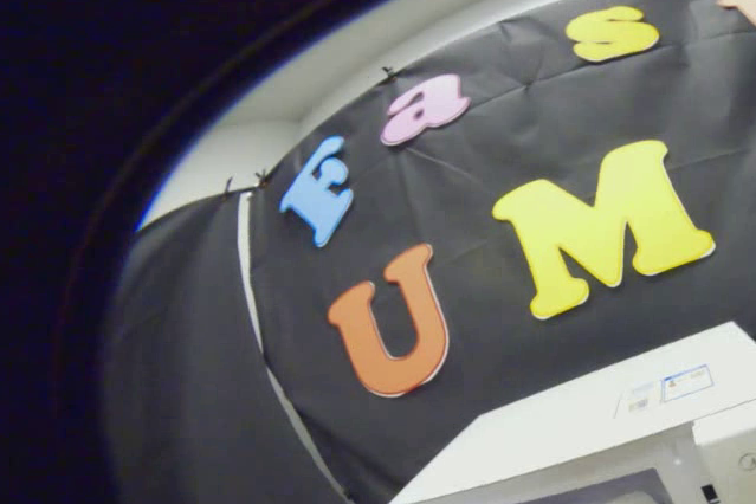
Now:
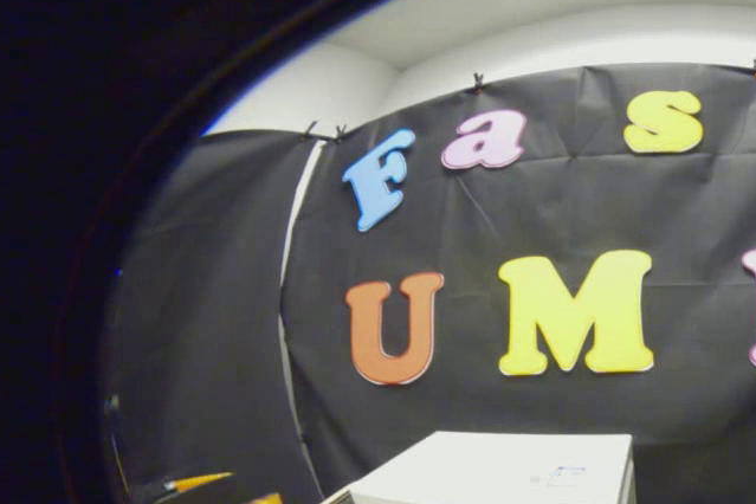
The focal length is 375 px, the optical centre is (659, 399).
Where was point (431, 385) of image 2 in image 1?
[459, 366]
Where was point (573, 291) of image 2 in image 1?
[588, 200]
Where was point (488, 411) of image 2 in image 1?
[535, 370]
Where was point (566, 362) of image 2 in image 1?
[611, 277]
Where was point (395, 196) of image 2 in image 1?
[345, 196]
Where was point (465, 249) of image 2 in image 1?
[444, 208]
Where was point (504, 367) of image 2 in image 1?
[538, 311]
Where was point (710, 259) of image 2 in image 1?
[729, 127]
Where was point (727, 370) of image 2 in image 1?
out of view
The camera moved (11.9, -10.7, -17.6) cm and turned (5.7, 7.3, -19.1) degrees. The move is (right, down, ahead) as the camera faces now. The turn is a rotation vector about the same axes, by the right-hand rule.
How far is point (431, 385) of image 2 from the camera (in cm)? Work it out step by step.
In image 1: (459, 366)
Lens distortion: too large to triangulate
Estimated depth ≈ 76.8 cm
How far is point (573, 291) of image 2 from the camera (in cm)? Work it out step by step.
In image 1: (588, 200)
Lens distortion: too large to triangulate
Estimated depth ≈ 78.7 cm
